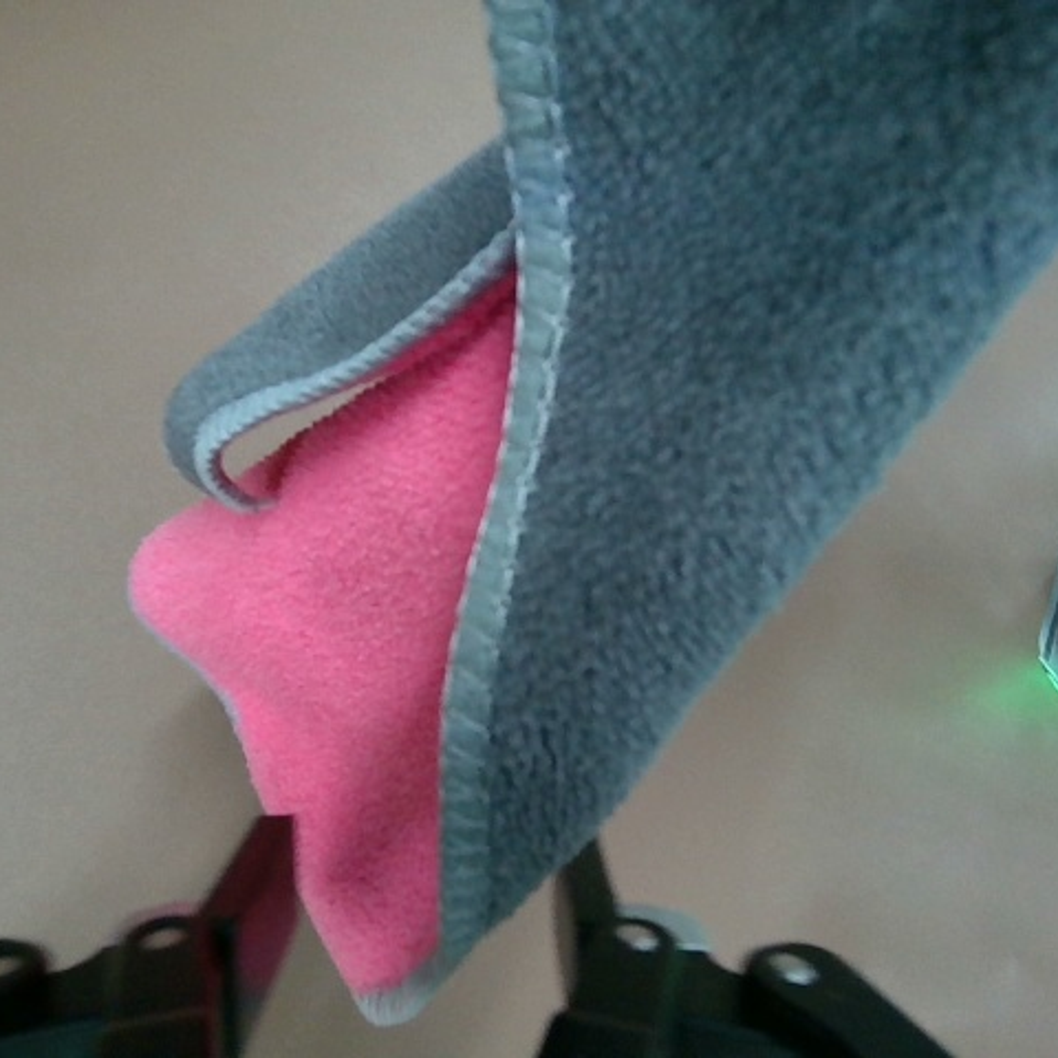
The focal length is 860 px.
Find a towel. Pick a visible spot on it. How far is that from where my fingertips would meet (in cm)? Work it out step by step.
Where the fingertips would meet: pixel (425, 861), depth ≈ 16.4 cm
Towel: pixel (655, 336), depth ≈ 11.2 cm
Forward = object depth - fingertip depth = 11.2 - 16.4 = -5.2 cm
Right of the fingertips ≈ 3.4 cm
Down from the fingertips ≈ -8.9 cm
Total distance = √(forward² + right² + down²) = √((-5.2)² + 3.4² + (-8.9)²) = 10.9 cm
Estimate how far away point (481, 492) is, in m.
0.138
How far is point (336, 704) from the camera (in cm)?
15.6
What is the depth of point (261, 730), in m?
0.171
